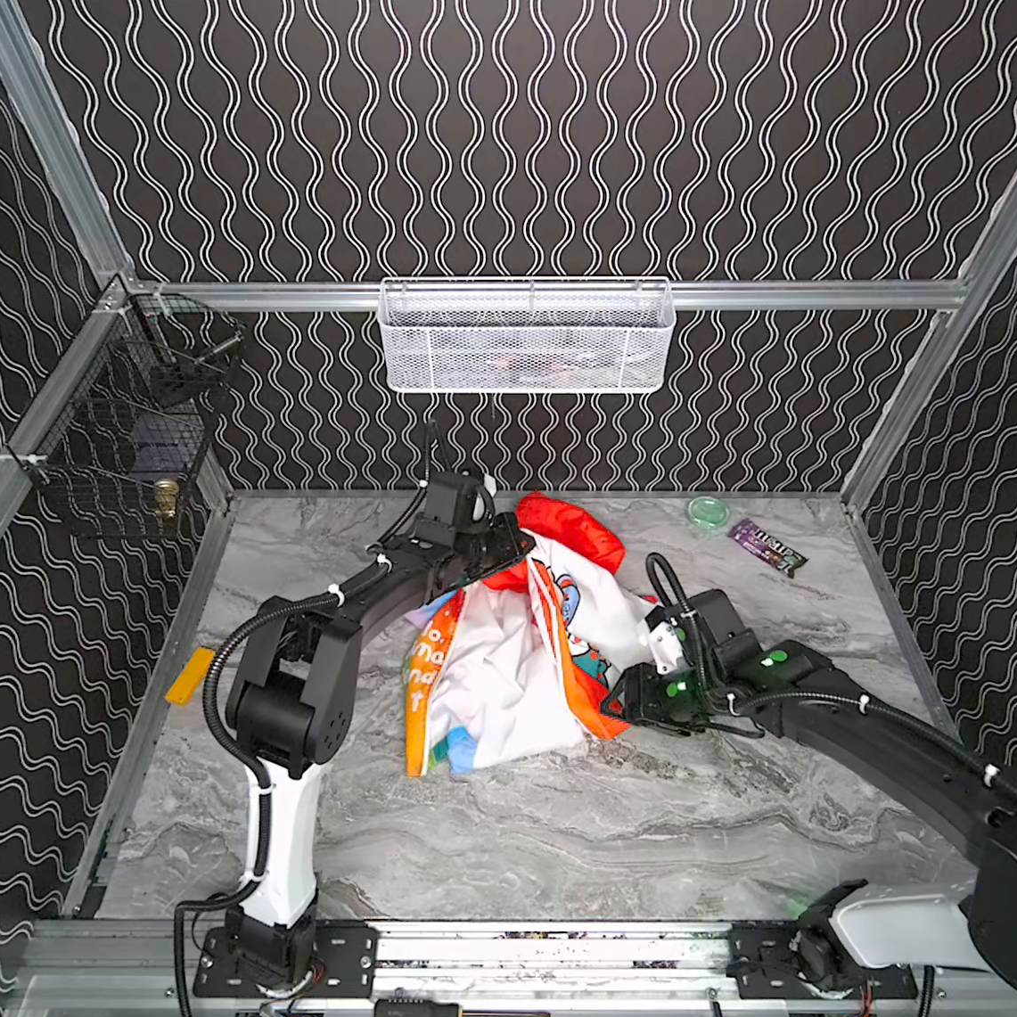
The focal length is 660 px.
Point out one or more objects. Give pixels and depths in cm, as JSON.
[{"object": "black allen key", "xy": [718, 1011], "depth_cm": 72.2}, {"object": "green round lid", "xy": [711, 516], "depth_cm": 118.0}]
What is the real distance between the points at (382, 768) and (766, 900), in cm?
50.9
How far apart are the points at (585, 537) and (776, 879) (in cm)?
55.5
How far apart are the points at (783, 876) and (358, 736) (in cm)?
57.6
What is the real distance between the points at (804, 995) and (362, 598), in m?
0.649
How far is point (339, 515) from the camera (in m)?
1.198
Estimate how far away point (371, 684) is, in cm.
97.9
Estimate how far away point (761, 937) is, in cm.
76.8
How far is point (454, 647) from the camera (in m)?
0.991
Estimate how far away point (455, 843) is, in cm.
84.6
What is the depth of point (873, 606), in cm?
107.2
